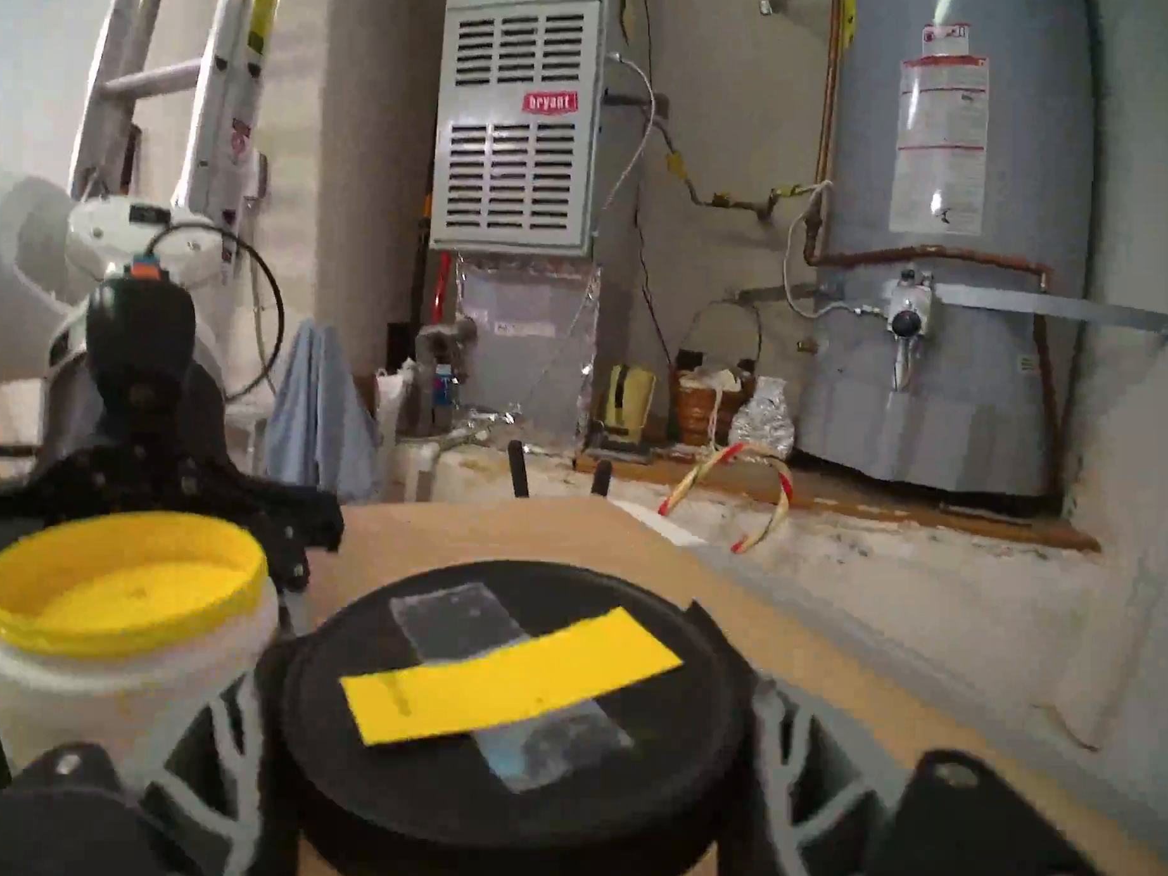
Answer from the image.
If a robot wrongly reported which side of the yellow tape strip near (584, 660) the printed label near (939, 180) is on, what did it report, left or right? Left.
Printed on a clear overhead transparency and flipped over, which side of the yellow tape strip near (584, 660) would the printed label near (939, 180) show up on, right or left? Left.
Would you advise leaving a smaller empty area for the printed label near (939, 180) than for the yellow tape strip near (584, 660) on a desk? No.
If you ran a tape measure from the lens to each object, which of the yellow tape strip near (584, 660) or the printed label near (939, 180) would give the smaller reading? The yellow tape strip.
If a report wrongly lists one of the black lid near (415, 821) or the printed label near (939, 180) as the larger, which one does it list? The black lid.
